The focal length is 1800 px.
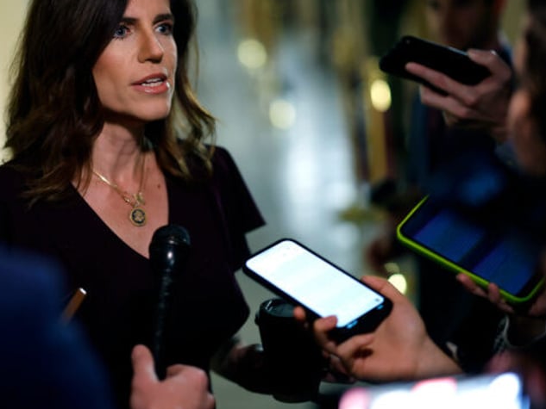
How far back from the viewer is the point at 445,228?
2823mm

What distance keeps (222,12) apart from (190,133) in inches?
936

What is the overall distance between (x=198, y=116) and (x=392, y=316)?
0.92m

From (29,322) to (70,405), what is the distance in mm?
100

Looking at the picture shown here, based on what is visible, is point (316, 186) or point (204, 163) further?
point (316, 186)

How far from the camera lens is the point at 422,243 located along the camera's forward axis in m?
2.80

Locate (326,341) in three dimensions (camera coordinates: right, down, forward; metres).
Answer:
(0.08, 0.19, 2.56)

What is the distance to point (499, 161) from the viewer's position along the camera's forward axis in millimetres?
2931

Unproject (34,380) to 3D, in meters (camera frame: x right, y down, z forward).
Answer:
(-0.19, 0.14, 1.43)

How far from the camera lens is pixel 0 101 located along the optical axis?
7914 millimetres

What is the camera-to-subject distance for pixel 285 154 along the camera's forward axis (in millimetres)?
12403

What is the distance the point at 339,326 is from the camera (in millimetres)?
2568

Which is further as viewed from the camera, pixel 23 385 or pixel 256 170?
pixel 256 170

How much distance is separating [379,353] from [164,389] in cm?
67

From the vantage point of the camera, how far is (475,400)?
87.6 inches

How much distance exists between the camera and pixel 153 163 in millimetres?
3367

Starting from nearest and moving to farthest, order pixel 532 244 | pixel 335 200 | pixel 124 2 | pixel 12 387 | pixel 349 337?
1. pixel 12 387
2. pixel 532 244
3. pixel 349 337
4. pixel 124 2
5. pixel 335 200

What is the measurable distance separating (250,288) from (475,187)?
5162 millimetres

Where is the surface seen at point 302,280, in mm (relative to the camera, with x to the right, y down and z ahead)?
(44, 115, 2726)

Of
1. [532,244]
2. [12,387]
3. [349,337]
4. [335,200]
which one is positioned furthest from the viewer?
[335,200]

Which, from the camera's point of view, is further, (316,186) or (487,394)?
(316,186)

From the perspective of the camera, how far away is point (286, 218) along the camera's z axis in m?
9.77

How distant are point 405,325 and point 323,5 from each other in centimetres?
1551
